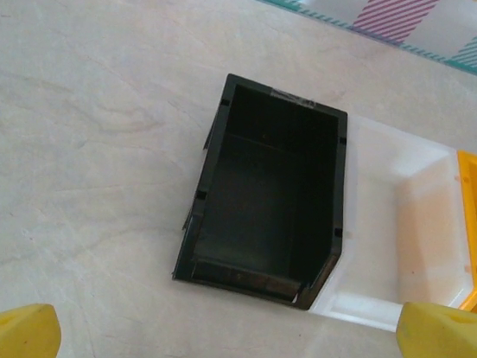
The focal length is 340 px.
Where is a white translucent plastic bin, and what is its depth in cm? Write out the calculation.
Location: (405, 252)
Edges: (385, 328), (423, 139)
Span in pixels = √((423 - 385)² + (328 - 139)²) = 193 px
Actual span ≈ 19.0 cm
Depth = focal length · actual span / span in pixels = 340 · 19.0 / 193 = 33.5 cm
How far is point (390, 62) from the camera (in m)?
0.49
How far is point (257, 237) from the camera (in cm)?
33.2
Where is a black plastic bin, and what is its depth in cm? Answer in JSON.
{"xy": [263, 226], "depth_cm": 33.8}
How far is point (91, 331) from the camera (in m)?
0.27
